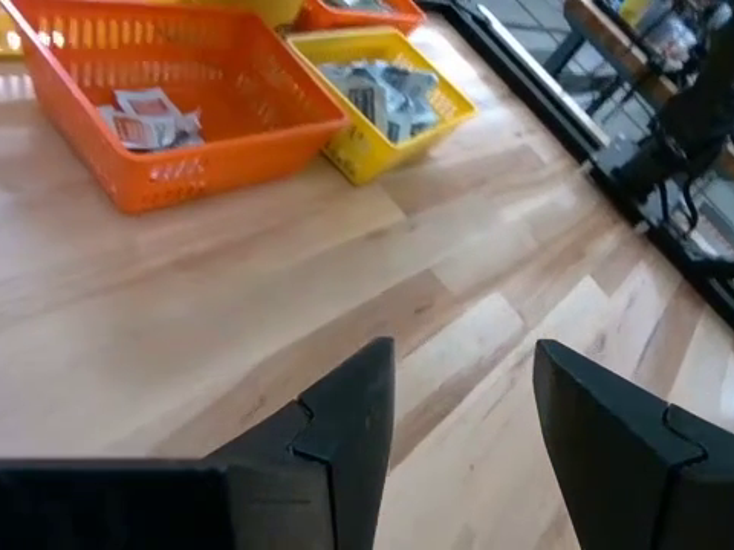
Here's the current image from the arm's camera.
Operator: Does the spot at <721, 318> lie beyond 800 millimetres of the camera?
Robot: No.
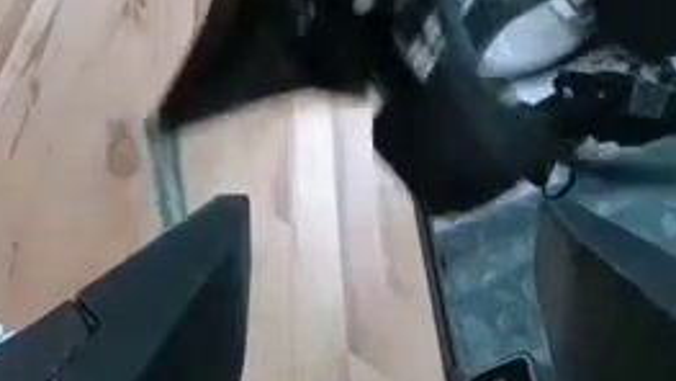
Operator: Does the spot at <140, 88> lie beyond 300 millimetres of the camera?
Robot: Yes.
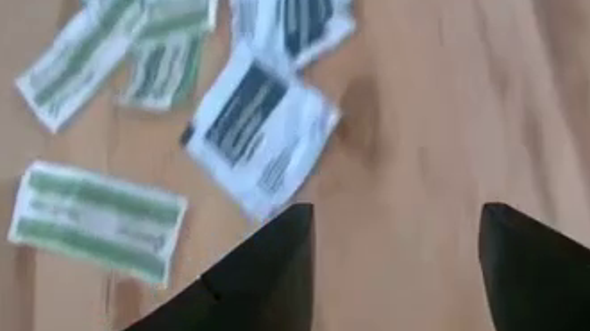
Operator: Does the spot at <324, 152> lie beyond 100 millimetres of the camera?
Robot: Yes.
